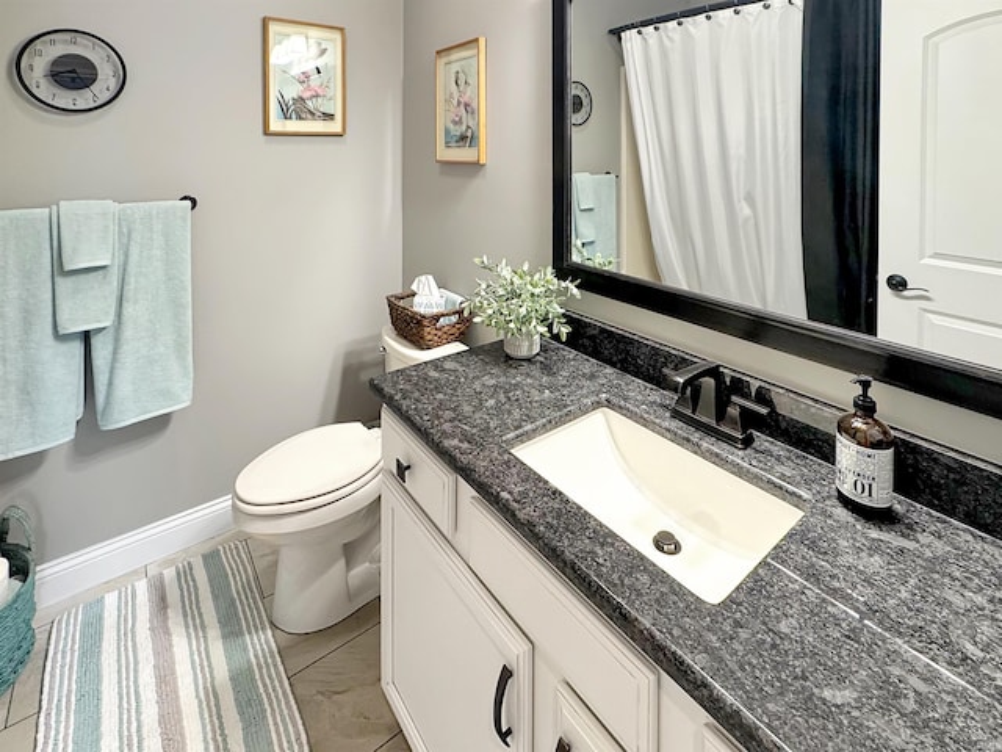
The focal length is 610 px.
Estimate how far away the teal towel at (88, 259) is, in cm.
172.1
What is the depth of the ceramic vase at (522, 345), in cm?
149.1
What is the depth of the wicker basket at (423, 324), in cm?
189.6
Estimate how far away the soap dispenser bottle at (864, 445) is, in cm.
86.5
